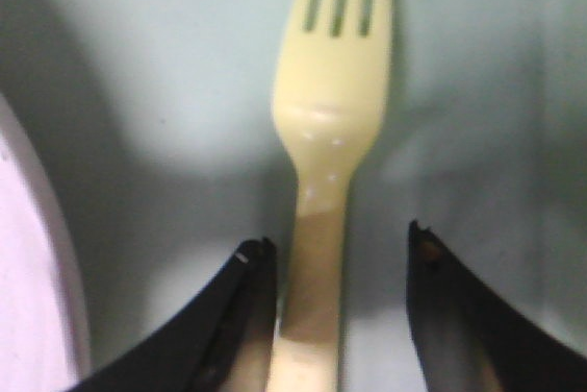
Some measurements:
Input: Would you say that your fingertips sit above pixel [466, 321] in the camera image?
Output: Yes.
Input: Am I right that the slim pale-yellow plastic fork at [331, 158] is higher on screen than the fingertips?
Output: Yes.
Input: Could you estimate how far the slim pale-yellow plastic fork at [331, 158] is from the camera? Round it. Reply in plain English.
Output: The slim pale-yellow plastic fork at [331, 158] lies at roughly 5 inches from the camera.
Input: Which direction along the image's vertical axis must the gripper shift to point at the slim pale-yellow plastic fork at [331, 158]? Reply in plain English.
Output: For the fingers to point right at the slim pale-yellow plastic fork at [331, 158], the wrist-cam view says move up.
